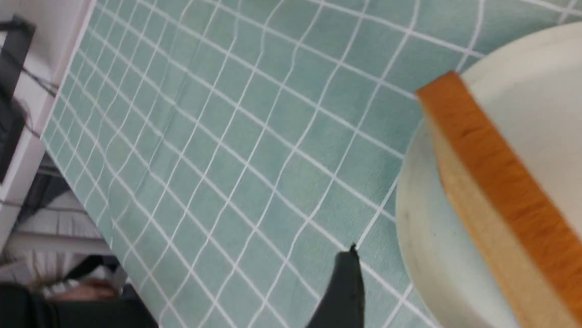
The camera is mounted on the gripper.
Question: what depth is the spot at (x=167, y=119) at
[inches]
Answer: 21.1 in

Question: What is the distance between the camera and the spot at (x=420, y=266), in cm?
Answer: 27.1 cm

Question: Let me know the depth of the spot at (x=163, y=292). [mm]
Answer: 471 mm

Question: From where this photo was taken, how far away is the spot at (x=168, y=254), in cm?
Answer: 47.8 cm

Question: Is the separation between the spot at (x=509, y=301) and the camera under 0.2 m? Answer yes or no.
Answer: No

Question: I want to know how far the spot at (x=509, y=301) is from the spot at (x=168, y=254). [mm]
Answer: 341 mm

